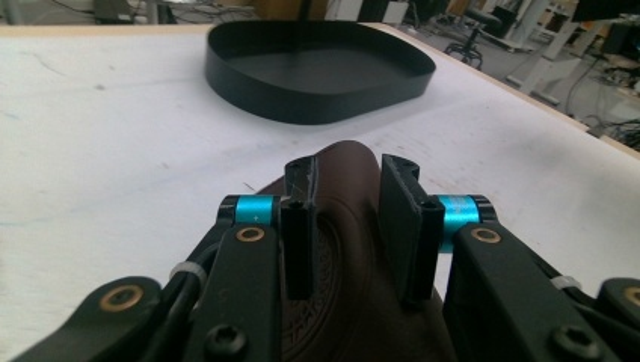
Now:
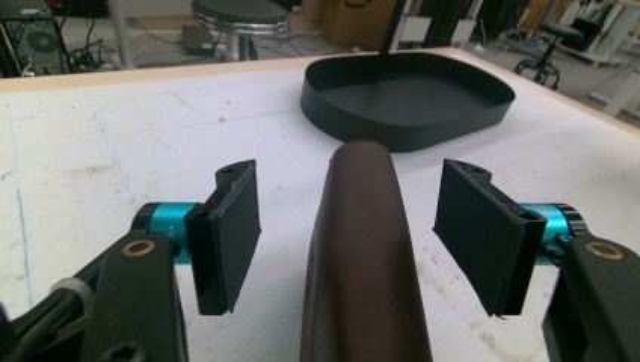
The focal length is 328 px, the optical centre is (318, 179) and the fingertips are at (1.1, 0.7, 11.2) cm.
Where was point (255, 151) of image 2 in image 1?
[141, 124]
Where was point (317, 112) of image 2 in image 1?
[223, 81]
